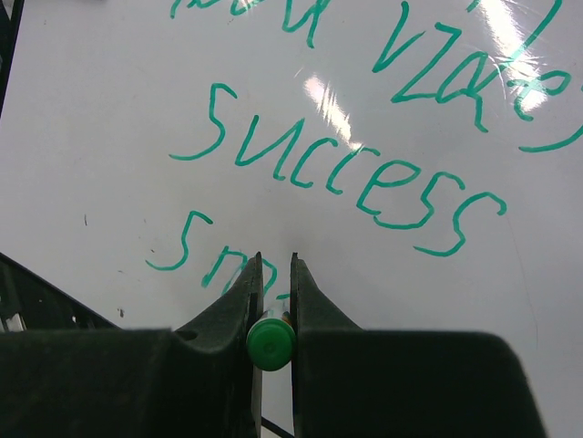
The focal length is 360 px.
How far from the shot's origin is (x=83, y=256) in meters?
0.227

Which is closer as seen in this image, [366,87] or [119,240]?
[366,87]

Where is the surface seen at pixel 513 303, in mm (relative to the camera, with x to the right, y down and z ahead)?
(110, 41, 177)

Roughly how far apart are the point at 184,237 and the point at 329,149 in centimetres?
9.8

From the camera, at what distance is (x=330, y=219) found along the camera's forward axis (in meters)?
0.188

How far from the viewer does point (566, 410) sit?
0.600 ft

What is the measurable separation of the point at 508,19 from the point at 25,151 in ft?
0.886

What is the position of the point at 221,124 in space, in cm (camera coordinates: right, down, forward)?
(-3.8, -5.1, 18.9)

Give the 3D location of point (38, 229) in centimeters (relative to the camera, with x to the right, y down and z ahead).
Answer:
(-16.6, 0.6, 22.9)

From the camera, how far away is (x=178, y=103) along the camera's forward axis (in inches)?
7.52

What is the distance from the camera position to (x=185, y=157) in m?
0.197

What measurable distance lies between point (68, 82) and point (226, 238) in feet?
0.417

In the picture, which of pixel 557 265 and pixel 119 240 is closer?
pixel 557 265

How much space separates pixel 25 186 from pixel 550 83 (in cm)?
29.2

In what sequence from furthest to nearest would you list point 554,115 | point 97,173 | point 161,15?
1. point 97,173
2. point 161,15
3. point 554,115

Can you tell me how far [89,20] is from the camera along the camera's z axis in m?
0.191

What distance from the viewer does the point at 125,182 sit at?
0.209 m

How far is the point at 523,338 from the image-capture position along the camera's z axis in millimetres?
179

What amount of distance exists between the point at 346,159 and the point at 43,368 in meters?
0.159

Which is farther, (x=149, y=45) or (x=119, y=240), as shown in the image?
(x=119, y=240)

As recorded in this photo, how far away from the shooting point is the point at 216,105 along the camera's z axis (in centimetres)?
18.7

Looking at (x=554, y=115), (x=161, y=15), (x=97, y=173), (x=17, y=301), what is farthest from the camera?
(x=17, y=301)

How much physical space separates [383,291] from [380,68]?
111mm
